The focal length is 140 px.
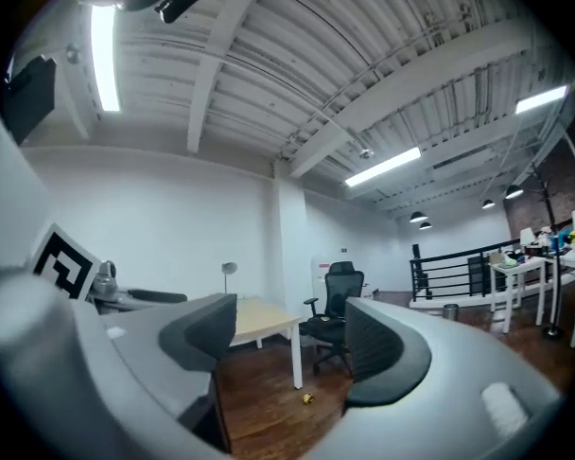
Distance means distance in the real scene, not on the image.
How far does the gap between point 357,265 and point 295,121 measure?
3259mm

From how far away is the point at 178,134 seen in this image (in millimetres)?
1547

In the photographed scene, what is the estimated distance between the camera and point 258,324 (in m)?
0.930

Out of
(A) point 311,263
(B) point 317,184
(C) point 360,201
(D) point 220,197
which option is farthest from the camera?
(C) point 360,201

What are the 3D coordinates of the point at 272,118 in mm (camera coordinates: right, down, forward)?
(-191, -1438, 1579)

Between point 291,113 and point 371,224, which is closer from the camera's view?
point 291,113

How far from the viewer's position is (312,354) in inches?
54.60

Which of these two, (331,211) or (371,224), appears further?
(371,224)

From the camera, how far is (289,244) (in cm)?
203.5

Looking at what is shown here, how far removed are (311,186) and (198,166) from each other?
2056 mm

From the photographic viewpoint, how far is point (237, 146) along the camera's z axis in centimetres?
200.7

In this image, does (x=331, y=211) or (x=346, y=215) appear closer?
(x=331, y=211)

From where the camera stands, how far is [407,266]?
4755mm

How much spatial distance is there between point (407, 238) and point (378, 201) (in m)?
2.243

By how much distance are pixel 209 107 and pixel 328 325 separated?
2.769 metres

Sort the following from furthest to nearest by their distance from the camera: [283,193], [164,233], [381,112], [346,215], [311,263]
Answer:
1. [346,215]
2. [311,263]
3. [283,193]
4. [164,233]
5. [381,112]

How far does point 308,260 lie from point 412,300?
2.396 metres

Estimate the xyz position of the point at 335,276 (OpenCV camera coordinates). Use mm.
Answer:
(597, 587, 1704)

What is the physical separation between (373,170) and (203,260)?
8.317 ft

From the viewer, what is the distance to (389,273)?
4194 mm

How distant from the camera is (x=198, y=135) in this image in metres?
1.376

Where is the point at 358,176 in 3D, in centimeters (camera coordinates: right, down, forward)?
(105.8, -79.2, 192.8)

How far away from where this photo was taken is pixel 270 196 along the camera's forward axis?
2324 millimetres
